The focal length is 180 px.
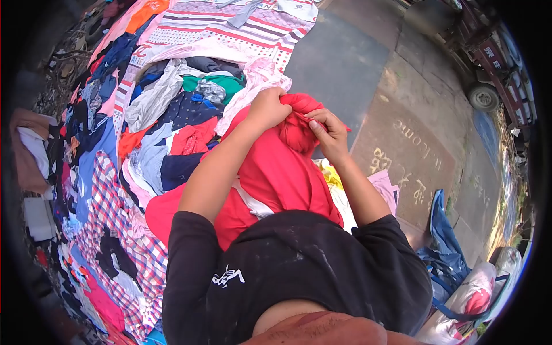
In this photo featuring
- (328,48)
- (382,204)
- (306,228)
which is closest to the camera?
(306,228)

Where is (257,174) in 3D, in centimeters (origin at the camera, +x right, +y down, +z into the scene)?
(-4.0, 2.9, 46.5)

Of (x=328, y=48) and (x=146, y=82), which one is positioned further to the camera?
(x=328, y=48)

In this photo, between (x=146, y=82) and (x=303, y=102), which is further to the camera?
(x=146, y=82)

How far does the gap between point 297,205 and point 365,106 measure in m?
0.804

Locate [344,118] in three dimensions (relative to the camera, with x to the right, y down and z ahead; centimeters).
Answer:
(40.1, -25.6, 90.9)

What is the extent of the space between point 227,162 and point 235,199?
0.257m

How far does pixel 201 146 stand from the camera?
2.169ft

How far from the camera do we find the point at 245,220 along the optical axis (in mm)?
481

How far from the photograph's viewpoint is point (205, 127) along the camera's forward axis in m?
0.667

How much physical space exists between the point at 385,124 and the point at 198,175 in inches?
41.64

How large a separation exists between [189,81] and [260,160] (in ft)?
2.030

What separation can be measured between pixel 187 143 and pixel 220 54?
0.536m

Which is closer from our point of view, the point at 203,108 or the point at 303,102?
the point at 303,102

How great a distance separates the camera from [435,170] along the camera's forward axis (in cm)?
85.7

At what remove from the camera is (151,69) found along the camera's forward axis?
2.365 feet

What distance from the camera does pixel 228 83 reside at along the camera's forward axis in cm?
74.4

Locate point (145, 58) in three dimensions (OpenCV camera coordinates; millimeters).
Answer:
(-1011, -840, 941)

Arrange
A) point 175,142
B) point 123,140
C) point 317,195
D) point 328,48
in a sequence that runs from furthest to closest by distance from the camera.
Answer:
point 328,48 > point 123,140 > point 175,142 > point 317,195

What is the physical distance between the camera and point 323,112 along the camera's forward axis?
0.358 meters

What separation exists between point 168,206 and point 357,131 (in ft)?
3.227

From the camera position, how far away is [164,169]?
0.652m

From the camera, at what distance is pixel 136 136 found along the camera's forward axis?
705 millimetres
